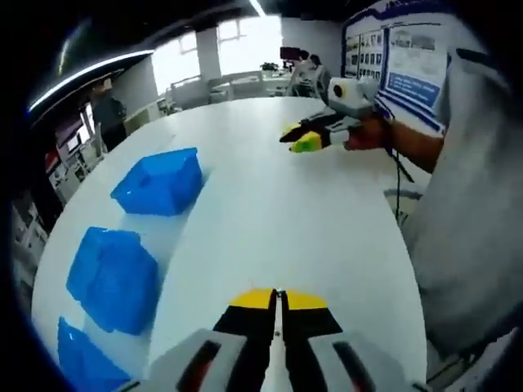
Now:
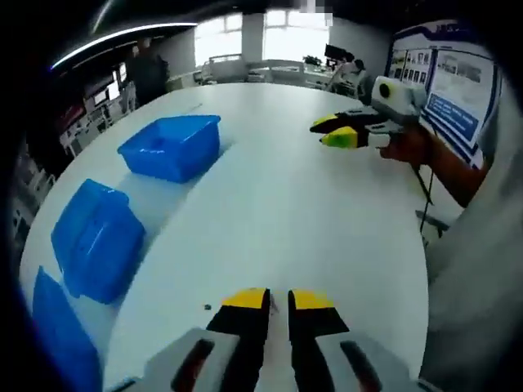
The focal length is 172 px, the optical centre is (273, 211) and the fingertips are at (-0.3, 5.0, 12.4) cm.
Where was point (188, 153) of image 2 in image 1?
[176, 186]
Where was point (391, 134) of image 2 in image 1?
[349, 129]
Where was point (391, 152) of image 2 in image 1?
[353, 144]
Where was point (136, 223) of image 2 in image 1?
[147, 256]
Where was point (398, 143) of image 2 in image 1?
[357, 135]
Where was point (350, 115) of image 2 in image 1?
[311, 120]
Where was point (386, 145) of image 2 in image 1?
[347, 140]
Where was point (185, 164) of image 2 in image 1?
[177, 196]
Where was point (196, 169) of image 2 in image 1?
[187, 199]
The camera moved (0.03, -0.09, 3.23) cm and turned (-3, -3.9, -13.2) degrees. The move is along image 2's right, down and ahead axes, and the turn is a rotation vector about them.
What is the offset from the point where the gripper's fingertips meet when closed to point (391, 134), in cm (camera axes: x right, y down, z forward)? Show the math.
In image 1: (349, 129)
Lens distortion: too large to triangulate
Depth ≈ 18.3 cm
Right of the camera ≈ 16.5 cm
Down from the camera ≈ -11.0 cm
From the fingertips = (right, down, depth) - fingertips = (16.5, -11.0, 18.3) - (-0.3, 5.0, 12.4) = (16.8, -16.0, 5.9) cm
Is that point where the fingertips would close? no
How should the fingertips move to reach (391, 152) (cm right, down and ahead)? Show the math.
In image 1: (353, 144)
Lens distortion: too large to triangulate
Depth ≈ 21.6 cm
Right of the camera ≈ 18.7 cm
Down from the camera ≈ -9.5 cm
From the fingertips = (right, down, depth) - fingertips = (18.7, -9.5, 21.6) - (-0.3, 5.0, 12.4) = (19.0, -14.5, 9.2) cm
Is that point where the fingertips would close? no
